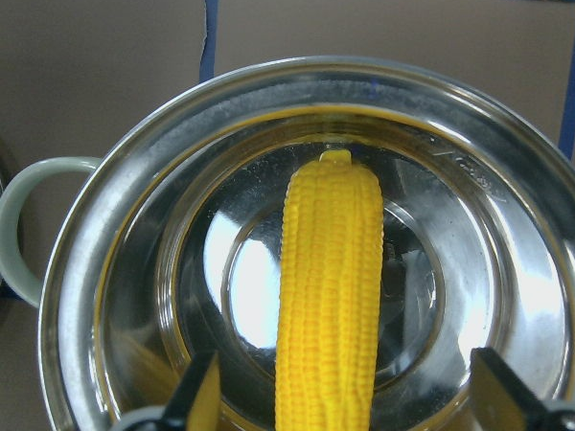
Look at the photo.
find the forward offset of the corn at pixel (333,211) from the fingertips along the tool axis
Give it in centimeters. Leave out the unit.
5
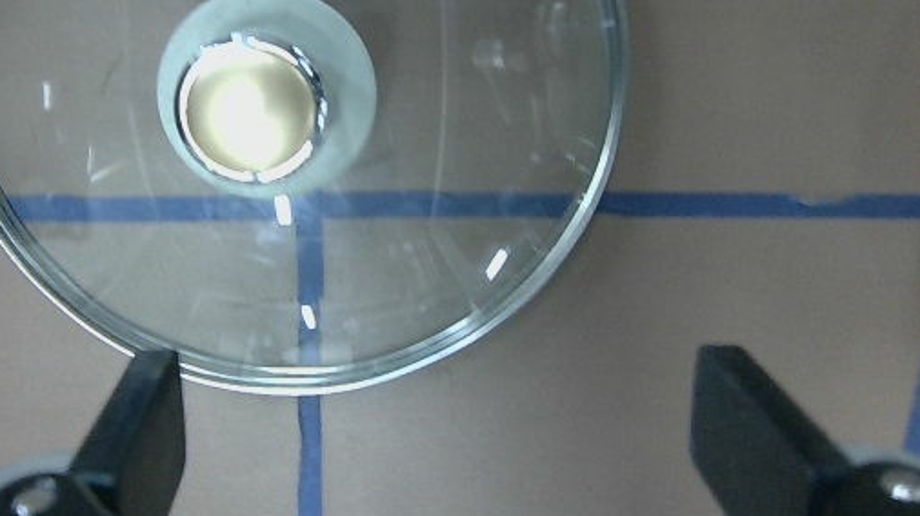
find the forward offset of the lid from the fingertips along the tool axis
Give it in centimeters. Leave out the unit.
10
